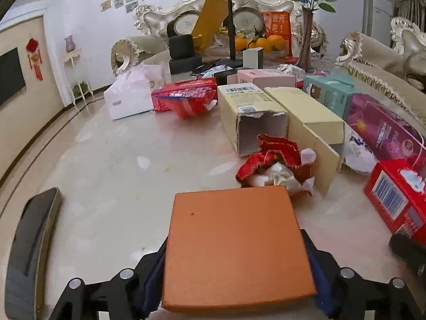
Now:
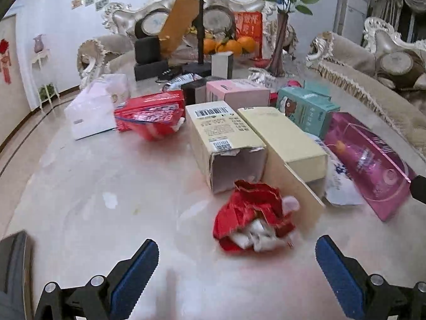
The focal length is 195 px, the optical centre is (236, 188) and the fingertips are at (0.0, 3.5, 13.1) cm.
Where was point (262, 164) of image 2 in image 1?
[285, 130]
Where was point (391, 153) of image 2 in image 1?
[408, 127]
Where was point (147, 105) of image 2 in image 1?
[182, 88]
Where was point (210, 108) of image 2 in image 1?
[239, 87]
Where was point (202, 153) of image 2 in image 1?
[230, 120]
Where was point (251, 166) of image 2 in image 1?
[274, 129]
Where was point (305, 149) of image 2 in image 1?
[324, 116]
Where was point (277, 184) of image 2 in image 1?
[297, 141]
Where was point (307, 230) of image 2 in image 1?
[325, 188]
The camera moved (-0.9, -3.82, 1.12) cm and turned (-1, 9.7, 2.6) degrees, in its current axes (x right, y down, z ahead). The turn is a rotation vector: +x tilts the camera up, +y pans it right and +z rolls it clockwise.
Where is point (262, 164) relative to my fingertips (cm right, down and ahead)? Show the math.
Match in image 1: (285, 130)
Lens distortion: too large to triangulate
Depth by eye: about 16.0 cm
Right of the camera = (x - centre x) * depth / focal length = (262 - 236) * 16.0 / 195 = 2.1 cm
Down from the camera = (y - centre y) * depth / focal length = (164 - 188) * 16.0 / 195 = -2.0 cm
Offset = (right, down, depth) - fingertips = (2.1, -2.0, 16.0) - (0.0, 3.5, 13.1) = (2.1, -5.5, 2.9) cm
Is that point where the fingertips would close? no
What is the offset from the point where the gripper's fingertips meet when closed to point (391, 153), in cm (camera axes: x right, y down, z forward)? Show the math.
Match in image 1: (408, 127)
Lens distortion: too large to triangulate
Depth by eye: about 14.8 cm
Right of the camera: about 15.7 cm
Down from the camera: about -3.5 cm
Offset = (right, down, depth) - fingertips = (15.7, -3.5, 14.8) - (0.0, 3.5, 13.1) = (15.7, -7.0, 1.7) cm
Is that point where the fingertips would close? no
